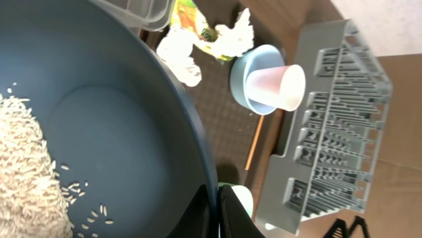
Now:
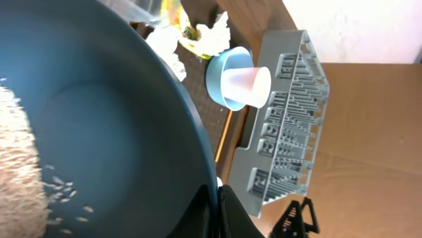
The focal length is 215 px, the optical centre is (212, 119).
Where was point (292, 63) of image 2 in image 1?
[335, 58]
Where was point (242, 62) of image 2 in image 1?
[272, 61]
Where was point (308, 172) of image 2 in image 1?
[365, 185]
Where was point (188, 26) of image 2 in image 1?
[206, 28]
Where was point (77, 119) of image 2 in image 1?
[58, 127]
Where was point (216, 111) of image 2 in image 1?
[244, 116]
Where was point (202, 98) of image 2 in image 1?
[227, 103]
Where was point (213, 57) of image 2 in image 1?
[236, 59]
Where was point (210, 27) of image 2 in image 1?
[232, 27]
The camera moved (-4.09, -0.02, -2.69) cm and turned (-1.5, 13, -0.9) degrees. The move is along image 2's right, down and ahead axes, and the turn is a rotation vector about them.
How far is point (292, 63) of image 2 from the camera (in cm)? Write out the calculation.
Match in image 1: (335, 58)
Lens distortion: small
Corrected for the turn = (335, 58) rotated by (1.5, -13, 0.9) degrees = (278, 59)
Shift in x = 278 - 292 = -14 px
Pixels from centre = 278 - 212 = 66 px
Depth = (focal length · move right - pixels from centre · move ahead) / shift = (215 · (-4.09) - 66 · (-2.69)) / (-14) = (-879.35 - (-177.54)) / (-14) = -701.81 / (-14) = 50.1 cm
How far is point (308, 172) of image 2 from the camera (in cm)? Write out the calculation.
Match in image 1: (365, 185)
Lens distortion: small
Corrected for the turn = (365, 185) rotated by (1.5, -13, 0.9) degrees = (299, 173)
Shift in x = 299 - 308 = -9 px, too small to triangulate
Depth by eye ≈ 87.6 cm
